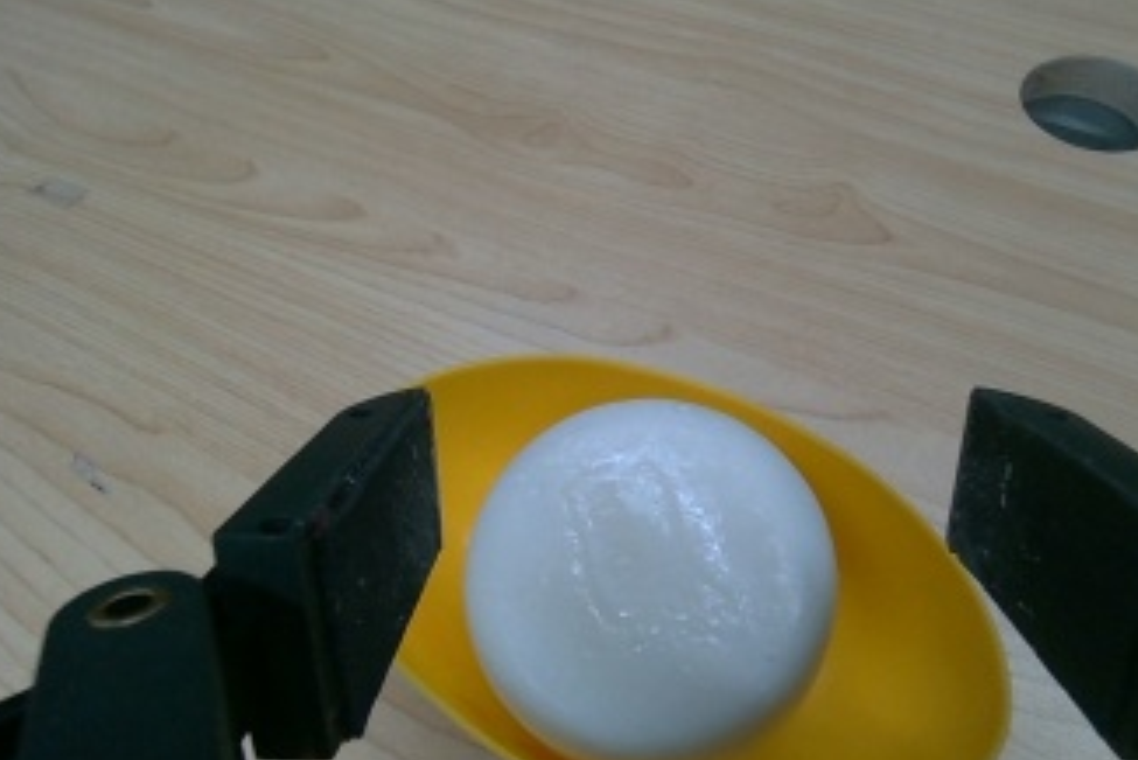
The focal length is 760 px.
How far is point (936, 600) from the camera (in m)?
0.134
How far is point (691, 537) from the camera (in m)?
0.128
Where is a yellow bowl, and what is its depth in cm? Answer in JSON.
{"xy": [884, 747], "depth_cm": 12.8}
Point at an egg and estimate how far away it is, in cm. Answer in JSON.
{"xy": [653, 572], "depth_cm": 12.6}
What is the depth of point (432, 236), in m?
0.251
